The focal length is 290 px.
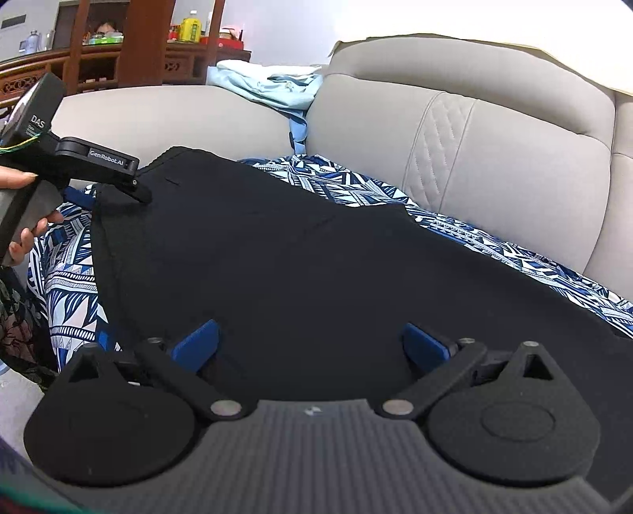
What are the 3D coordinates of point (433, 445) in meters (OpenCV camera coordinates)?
(0.023, 0.037, 0.044)

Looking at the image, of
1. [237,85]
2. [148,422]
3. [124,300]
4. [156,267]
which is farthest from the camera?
[237,85]

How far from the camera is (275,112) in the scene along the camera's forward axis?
63.1 cm

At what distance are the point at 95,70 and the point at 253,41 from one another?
0.776 m

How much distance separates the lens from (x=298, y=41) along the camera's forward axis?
103.6 cm

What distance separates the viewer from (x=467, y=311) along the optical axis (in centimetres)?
15.6

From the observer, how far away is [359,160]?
575 millimetres

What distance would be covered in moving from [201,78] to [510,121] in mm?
1260

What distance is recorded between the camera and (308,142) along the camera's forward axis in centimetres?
66.2

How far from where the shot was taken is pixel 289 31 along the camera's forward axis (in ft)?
3.433

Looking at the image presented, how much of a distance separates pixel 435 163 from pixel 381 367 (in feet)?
1.446

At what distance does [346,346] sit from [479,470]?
104 mm

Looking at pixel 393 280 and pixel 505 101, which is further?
pixel 505 101

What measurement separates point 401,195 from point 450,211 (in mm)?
96

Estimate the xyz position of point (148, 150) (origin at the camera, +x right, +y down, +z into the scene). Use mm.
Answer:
(-275, -169, 418)

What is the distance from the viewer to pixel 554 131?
0.356 meters

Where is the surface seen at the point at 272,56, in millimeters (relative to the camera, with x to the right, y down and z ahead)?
(-191, -903, 1147)

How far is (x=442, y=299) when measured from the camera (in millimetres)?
165

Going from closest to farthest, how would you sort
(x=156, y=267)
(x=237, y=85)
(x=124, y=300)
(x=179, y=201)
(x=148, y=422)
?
(x=148, y=422) → (x=124, y=300) → (x=156, y=267) → (x=179, y=201) → (x=237, y=85)

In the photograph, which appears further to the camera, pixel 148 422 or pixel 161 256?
pixel 161 256

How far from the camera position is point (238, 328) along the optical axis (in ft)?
0.470

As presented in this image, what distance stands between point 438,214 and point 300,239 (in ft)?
1.086

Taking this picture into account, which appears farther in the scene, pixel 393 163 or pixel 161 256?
pixel 393 163
